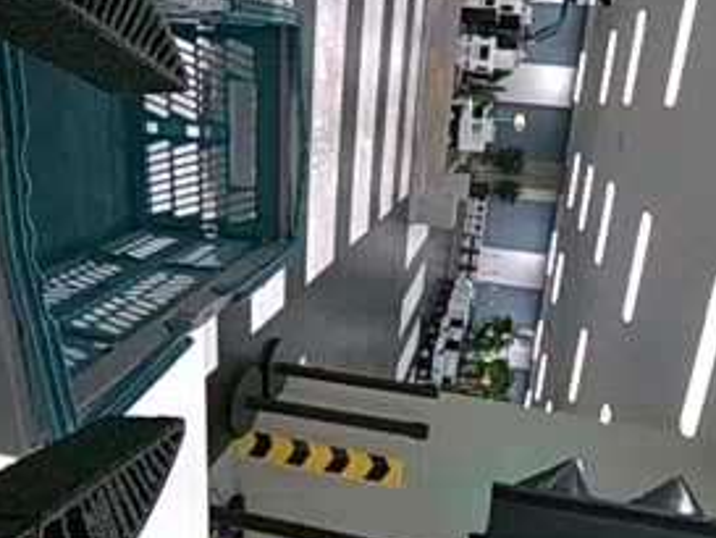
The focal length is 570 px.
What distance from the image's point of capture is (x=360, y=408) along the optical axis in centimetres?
312.3

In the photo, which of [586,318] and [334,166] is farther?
[586,318]

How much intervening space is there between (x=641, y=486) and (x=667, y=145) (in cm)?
420.3

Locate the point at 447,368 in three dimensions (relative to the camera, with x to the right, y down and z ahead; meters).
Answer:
(1.567, 1.736, 9.874)

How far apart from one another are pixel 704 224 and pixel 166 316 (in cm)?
489.4

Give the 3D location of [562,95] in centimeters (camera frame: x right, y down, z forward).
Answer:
(417.2, -353.1, 1121.3)

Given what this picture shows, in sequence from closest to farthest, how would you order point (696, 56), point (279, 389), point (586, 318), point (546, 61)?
1. point (279, 389)
2. point (696, 56)
3. point (586, 318)
4. point (546, 61)

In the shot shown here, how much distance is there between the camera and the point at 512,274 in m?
11.941

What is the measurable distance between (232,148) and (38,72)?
0.493 ft

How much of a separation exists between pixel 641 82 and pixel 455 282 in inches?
240.14

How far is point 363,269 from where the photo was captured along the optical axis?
486.9 centimetres

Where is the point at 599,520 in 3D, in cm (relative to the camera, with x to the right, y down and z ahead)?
(73.4, 76.7, 168.9)

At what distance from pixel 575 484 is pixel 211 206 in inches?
69.50

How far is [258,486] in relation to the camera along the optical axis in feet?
9.102

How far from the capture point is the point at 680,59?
5441 millimetres

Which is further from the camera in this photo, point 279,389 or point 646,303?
point 646,303

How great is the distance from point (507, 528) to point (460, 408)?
1403 millimetres

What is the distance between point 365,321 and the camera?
5246 millimetres

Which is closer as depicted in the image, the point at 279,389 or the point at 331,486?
the point at 331,486

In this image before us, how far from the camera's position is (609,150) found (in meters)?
8.751

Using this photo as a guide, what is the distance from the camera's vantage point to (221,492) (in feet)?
8.690

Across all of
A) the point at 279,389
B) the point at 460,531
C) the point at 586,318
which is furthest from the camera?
the point at 586,318

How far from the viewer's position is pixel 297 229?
1.700 ft
